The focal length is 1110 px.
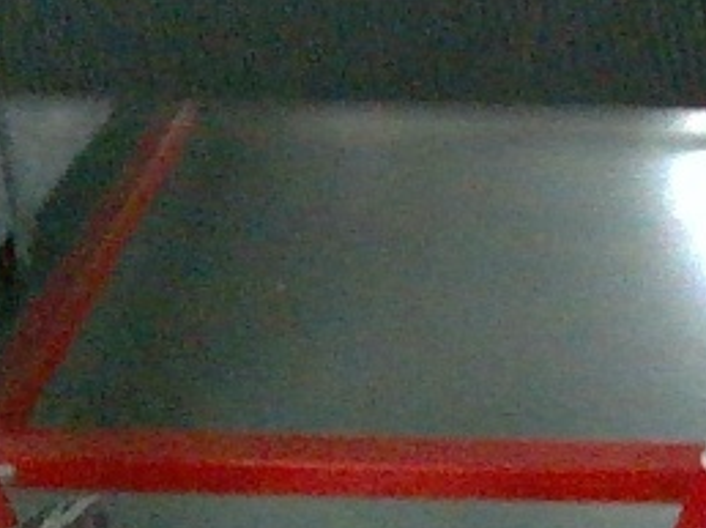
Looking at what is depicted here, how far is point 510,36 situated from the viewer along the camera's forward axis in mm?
125

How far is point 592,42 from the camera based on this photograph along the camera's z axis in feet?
0.409

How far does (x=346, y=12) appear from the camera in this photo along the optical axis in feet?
0.410

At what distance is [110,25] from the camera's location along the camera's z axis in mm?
130

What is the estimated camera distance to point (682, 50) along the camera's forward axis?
0.405 ft
